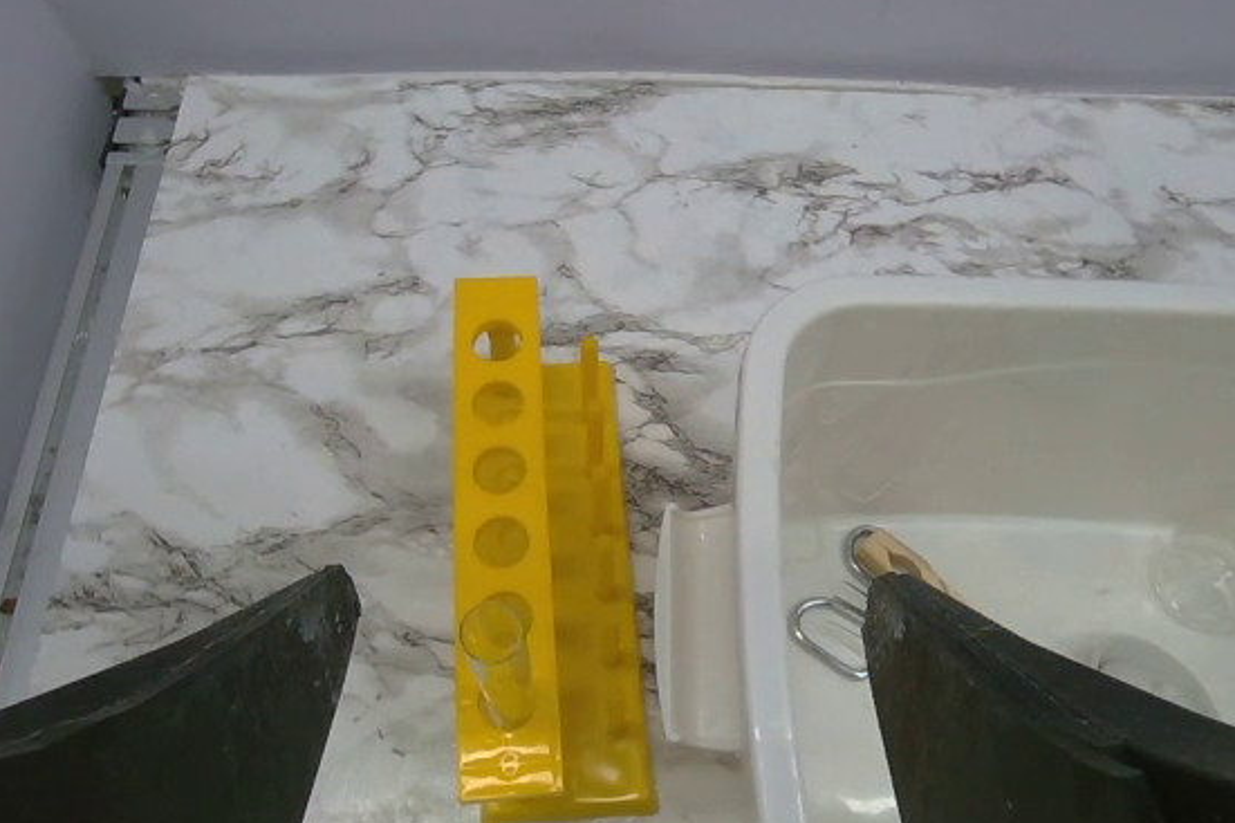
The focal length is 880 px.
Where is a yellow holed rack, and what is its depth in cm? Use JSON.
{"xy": [550, 711], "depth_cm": 32.7}
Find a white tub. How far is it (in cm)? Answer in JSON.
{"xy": [1119, 463], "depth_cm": 41.0}
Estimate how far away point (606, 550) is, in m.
0.433
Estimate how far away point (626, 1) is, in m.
0.547
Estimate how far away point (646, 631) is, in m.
0.435
